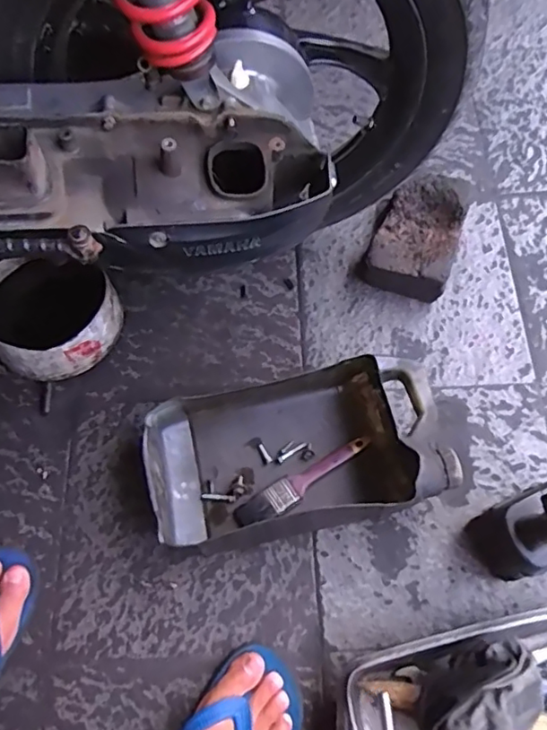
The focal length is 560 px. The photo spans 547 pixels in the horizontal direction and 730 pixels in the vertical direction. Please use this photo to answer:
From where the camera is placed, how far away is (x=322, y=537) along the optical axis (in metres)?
0.657

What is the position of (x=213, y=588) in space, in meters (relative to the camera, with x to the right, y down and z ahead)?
(-0.068, 0.254, 0.641)

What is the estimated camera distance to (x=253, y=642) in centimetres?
61.1

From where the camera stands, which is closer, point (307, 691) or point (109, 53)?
point (109, 53)

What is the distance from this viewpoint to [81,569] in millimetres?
652

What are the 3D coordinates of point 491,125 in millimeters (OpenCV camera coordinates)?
(339, -372, 874)

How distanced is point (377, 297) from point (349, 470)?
243mm

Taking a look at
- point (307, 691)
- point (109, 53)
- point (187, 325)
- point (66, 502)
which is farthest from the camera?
point (187, 325)

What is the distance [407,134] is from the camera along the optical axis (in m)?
0.619

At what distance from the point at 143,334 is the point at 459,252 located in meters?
0.452

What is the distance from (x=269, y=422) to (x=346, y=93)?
1.847 feet

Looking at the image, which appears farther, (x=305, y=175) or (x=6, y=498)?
(x=6, y=498)

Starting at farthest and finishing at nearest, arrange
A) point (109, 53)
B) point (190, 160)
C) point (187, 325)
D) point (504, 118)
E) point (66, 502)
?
point (504, 118) > point (187, 325) > point (66, 502) > point (109, 53) > point (190, 160)

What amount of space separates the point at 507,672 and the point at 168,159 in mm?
540

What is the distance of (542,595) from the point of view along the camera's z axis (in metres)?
0.622

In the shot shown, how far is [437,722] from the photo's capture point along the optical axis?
521 mm

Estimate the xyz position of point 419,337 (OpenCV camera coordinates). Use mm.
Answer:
(193, -36, 748)

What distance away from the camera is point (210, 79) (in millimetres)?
449

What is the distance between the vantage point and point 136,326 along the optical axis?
0.765 m

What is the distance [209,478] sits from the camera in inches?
26.99

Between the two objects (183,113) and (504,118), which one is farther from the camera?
(504,118)

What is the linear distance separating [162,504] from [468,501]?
1.164ft

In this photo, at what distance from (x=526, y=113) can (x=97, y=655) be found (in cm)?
95.8
